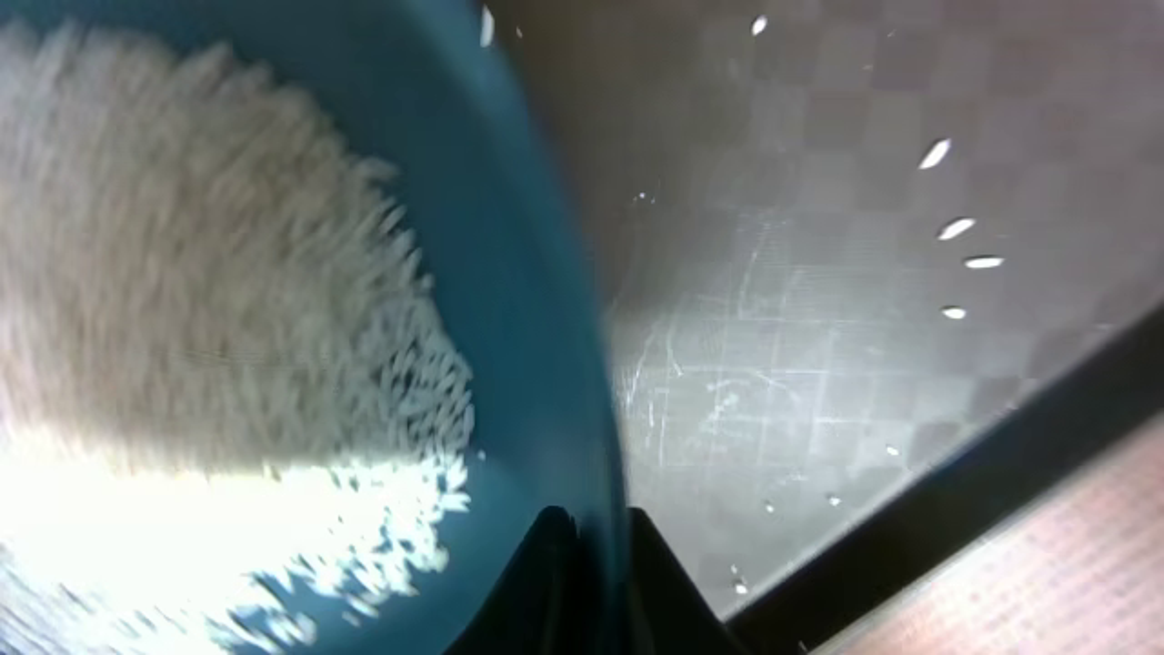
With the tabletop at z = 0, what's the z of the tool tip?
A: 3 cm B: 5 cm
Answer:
B: 5 cm
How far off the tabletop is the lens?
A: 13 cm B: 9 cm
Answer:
A: 13 cm
